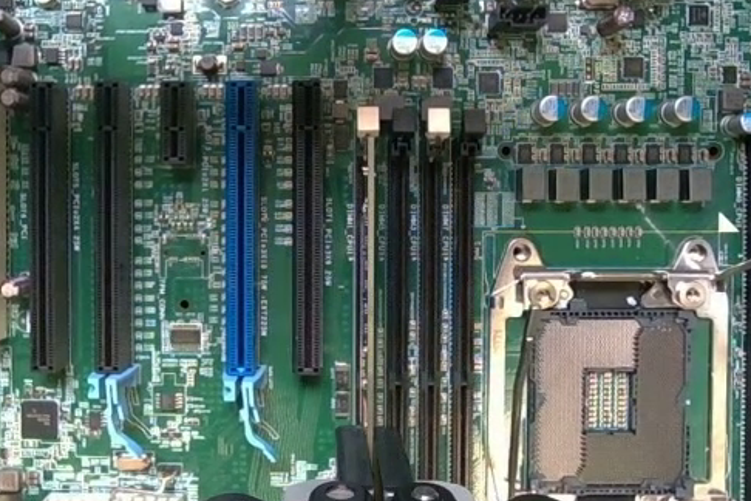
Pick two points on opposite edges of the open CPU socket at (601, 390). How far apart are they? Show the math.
Real size ≈ 7.7 cm
Edges: (489, 390), (728, 390)
Size in the image = 728 − 489 = 239 px
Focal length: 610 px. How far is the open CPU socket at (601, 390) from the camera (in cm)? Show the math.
Depth = focal length × real size / size in the image = 610 × 7.7 / 239 = 19.7 cm
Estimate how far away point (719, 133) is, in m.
0.192
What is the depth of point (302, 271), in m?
0.192
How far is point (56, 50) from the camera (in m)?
0.195
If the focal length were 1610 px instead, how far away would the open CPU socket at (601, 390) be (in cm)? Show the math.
Depth = focal length × real size / size in the image = 1610 × 7.7 / 239 = 51.9 cm
